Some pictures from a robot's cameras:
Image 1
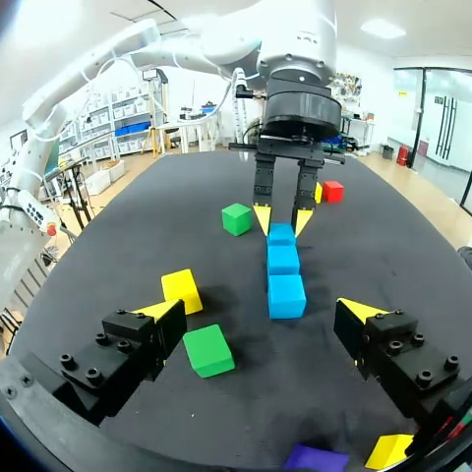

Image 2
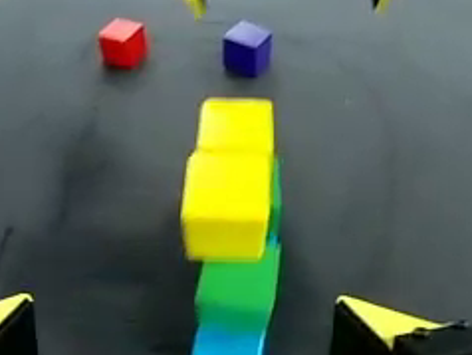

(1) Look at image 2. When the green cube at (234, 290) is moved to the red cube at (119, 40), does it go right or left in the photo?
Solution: left
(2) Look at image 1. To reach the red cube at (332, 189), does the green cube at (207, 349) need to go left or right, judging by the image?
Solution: right
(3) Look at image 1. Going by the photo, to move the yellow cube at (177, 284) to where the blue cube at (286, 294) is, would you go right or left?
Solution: right
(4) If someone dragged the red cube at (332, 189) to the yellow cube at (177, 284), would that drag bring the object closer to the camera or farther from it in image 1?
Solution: closer
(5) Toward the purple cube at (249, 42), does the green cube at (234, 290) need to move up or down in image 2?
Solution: up
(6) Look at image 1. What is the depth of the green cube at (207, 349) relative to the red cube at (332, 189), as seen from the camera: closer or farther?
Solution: closer
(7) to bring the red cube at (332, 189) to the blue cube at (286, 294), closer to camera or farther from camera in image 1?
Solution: closer
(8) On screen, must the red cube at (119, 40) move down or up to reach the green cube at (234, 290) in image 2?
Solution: down
